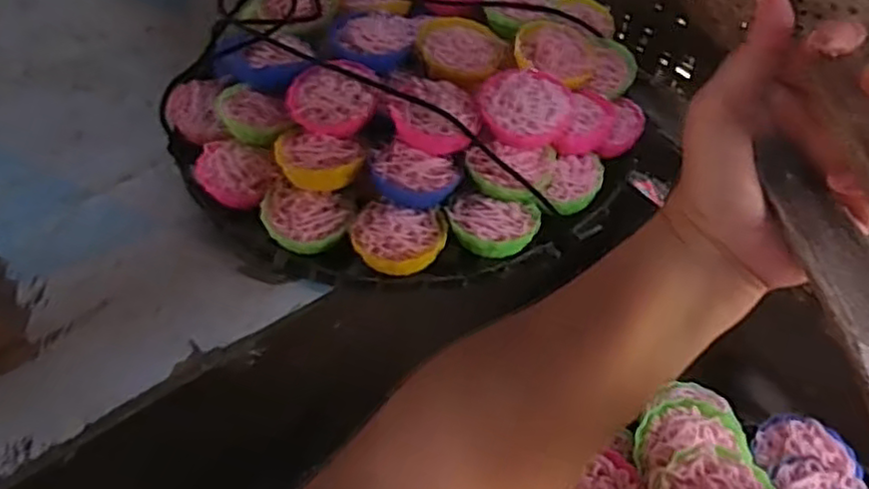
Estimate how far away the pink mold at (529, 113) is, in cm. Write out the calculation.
Edge pixels: (477, 108), (572, 108)
True span ≈ 6.4 cm
Span in the image = 572 − 477 = 95 px
Focal length ≈ 670 px
Depth = focal length × true span ÷ span in the image = 670 × 6.4 ÷ 95 = 45.1 cm
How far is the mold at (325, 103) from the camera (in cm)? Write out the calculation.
Edge pixels: (285, 99), (377, 99)
True span ≈ 6.2 cm
Span in the image = 377 − 285 = 92 px
Depth = focal length × true span ÷ span in the image = 670 × 6.2 ÷ 92 = 45.2 cm
